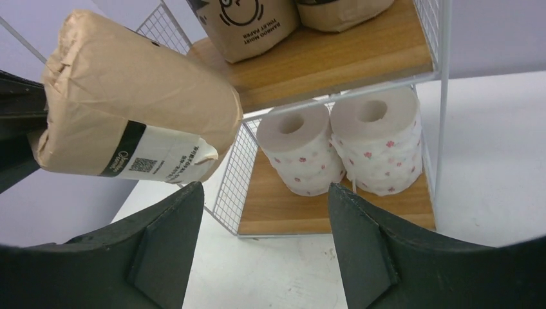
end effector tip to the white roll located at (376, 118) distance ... 25.2 centimetres
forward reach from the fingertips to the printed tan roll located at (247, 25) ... 18.6 centimetres
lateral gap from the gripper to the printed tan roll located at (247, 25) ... Left by 1.9 centimetres
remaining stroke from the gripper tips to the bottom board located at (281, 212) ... 13.7 centimetres
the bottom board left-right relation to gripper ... Right
